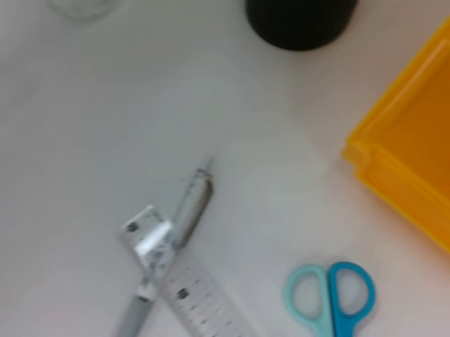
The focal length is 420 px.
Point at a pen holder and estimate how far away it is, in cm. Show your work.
Pixel: (299, 17)
Edges: (250, 25), (346, 25)
Apparent span = 346 - 250 = 96 px
Physical span ~ 6.7 cm
Distance from the camera = focal length * physical span / apparent span = 420 * 6.7 / 96 = 29.3 cm
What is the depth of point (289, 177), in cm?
27.6
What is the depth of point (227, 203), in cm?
27.0
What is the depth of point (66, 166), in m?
0.277
